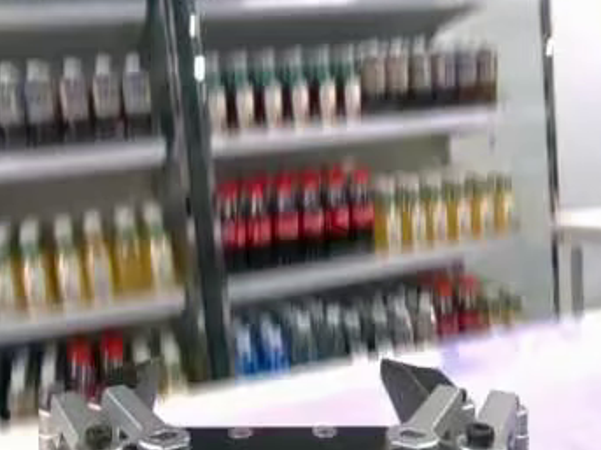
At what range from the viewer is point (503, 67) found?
1.726 m

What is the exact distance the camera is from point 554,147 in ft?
5.398

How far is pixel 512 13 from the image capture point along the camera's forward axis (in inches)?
65.64

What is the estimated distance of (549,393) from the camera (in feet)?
1.588

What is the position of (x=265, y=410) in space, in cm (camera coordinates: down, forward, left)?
(14.8, 45.8, 2.9)

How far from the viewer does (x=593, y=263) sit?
2.383 metres

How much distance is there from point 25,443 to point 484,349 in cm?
40.8

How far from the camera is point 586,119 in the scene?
228.0 centimetres

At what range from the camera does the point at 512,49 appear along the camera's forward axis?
1.693 m

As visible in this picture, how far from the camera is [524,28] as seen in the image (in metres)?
1.659

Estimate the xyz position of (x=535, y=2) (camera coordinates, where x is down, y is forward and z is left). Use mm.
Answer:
(-592, 1624, -619)

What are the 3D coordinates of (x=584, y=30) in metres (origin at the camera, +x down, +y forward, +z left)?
(-0.698, 2.211, -1.012)

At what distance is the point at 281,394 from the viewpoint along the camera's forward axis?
47.9 cm

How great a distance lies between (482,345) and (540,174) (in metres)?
1.282
